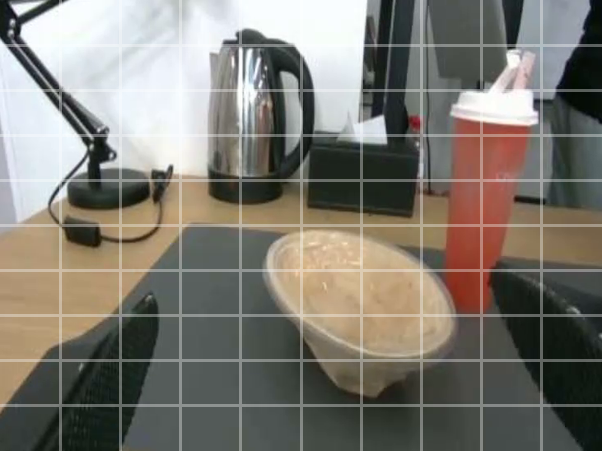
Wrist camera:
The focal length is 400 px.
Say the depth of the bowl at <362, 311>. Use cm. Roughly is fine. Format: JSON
{"answer_cm": 42}
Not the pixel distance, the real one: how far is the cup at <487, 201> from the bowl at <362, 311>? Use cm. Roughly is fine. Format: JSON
{"answer_cm": 17}
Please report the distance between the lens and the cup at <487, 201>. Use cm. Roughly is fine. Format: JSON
{"answer_cm": 45}
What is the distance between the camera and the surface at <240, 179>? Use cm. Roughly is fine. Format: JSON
{"answer_cm": 76}
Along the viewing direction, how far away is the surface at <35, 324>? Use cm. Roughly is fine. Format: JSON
{"answer_cm": 41}
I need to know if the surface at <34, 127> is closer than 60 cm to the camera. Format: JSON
{"answer": false}
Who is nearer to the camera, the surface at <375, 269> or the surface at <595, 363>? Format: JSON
{"answer": "surface at <595, 363>"}
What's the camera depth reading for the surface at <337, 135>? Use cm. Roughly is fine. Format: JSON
{"answer_cm": 83}
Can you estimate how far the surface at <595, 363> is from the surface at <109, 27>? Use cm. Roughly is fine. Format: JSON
{"answer_cm": 97}
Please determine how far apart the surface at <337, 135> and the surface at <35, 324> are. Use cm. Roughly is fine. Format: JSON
{"answer_cm": 59}
